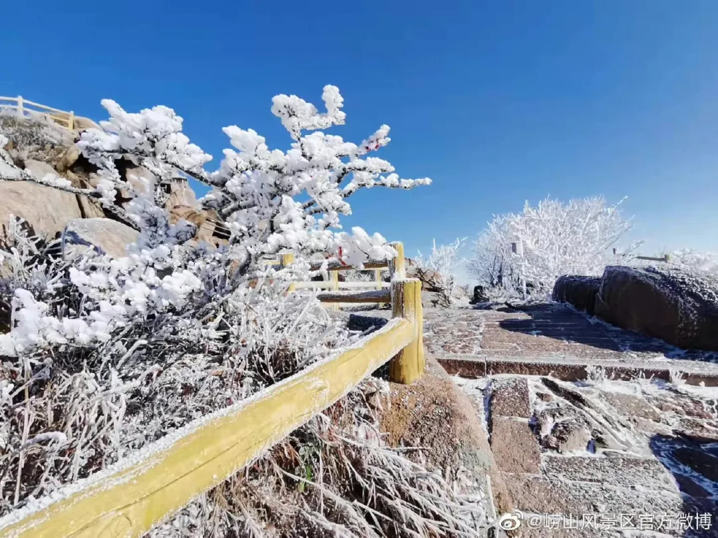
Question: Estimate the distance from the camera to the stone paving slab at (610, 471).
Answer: 2.04 meters or so.

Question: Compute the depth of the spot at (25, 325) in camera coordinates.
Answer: The camera is 1.46 meters from the spot at (25, 325).

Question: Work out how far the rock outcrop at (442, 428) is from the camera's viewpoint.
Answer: Approximately 2.09 meters.

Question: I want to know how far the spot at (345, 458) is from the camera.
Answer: 1.81 meters, roughly.

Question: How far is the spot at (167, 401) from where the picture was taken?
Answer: About 1.77 meters from the camera.

